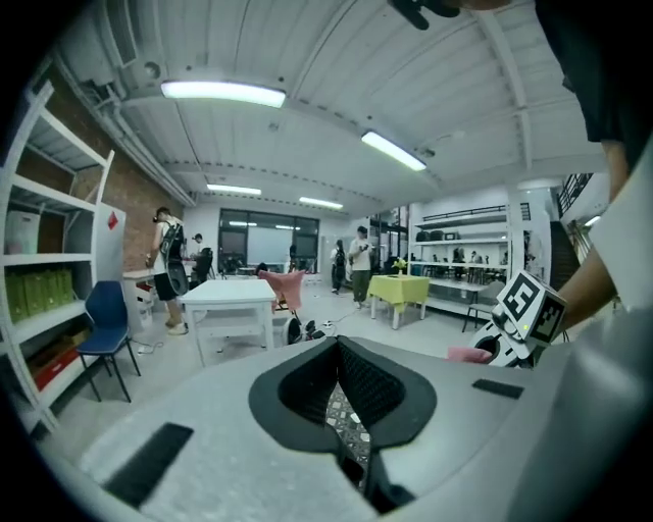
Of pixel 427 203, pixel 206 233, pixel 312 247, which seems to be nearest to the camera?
pixel 206 233

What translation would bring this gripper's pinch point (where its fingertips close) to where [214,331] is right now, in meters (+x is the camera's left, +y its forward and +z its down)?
(0.749, 0.674, 0.391)

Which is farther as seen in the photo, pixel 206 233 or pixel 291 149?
pixel 206 233

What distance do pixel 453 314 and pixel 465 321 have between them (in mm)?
821

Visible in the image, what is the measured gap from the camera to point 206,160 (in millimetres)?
2159

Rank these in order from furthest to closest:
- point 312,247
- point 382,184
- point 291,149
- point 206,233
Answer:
point 312,247, point 206,233, point 382,184, point 291,149

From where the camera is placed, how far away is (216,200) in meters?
3.712

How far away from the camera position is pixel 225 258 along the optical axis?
410.4 cm

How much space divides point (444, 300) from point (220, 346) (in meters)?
3.956

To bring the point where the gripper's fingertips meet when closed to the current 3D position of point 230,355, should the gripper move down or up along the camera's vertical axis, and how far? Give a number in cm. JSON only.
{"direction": "down", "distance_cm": 93.1}

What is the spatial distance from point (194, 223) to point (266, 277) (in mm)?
3811

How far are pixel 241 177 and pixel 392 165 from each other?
3035 mm

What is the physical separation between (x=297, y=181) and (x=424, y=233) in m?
3.026

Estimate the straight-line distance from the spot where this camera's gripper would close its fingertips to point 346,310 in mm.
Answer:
2963

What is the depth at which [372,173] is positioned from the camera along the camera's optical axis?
2.879 meters

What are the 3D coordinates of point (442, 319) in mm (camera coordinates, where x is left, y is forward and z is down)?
(-1944, 2305, 1032)

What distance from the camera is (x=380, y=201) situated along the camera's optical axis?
447.8cm

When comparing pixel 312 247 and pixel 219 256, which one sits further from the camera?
pixel 312 247

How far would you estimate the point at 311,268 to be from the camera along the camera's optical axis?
17.417 feet

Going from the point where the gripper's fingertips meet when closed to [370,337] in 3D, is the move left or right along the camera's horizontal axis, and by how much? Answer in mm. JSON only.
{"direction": "right", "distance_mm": 494}

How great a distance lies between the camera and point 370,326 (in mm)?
2213

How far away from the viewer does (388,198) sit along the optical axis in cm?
407.4

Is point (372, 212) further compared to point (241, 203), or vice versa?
point (372, 212)

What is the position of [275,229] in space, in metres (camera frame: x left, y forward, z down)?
(1.774, 4.630, -0.999)

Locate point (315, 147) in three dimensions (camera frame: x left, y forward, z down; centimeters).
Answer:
(27.2, 216.8, -186.6)

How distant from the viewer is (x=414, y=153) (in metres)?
2.073

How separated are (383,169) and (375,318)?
110.51 inches
